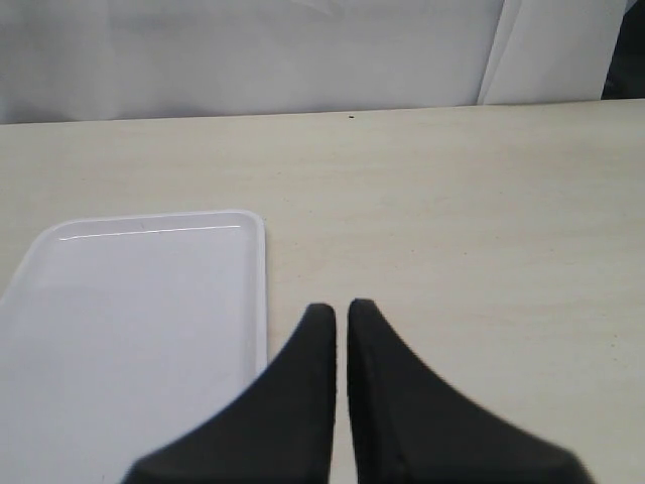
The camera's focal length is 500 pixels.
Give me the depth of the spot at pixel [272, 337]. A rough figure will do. About 37 centimeters.
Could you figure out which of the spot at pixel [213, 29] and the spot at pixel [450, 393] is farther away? The farther one is the spot at pixel [213, 29].
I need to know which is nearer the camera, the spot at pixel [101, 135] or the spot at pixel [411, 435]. Should be the spot at pixel [411, 435].
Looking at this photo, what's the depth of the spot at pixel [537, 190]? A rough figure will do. Around 54 centimeters.
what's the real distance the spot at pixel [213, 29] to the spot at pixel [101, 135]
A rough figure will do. I get 20 centimeters.
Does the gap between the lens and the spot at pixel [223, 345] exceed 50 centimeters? No.
